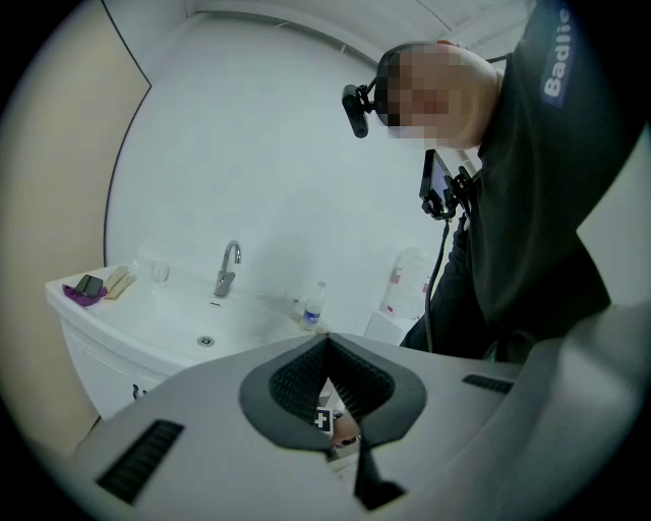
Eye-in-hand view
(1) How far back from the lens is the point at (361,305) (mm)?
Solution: 1007 millimetres
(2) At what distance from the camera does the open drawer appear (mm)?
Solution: no open drawer in view
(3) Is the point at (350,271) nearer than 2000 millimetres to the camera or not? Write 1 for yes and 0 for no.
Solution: 1
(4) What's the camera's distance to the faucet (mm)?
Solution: 591 millimetres
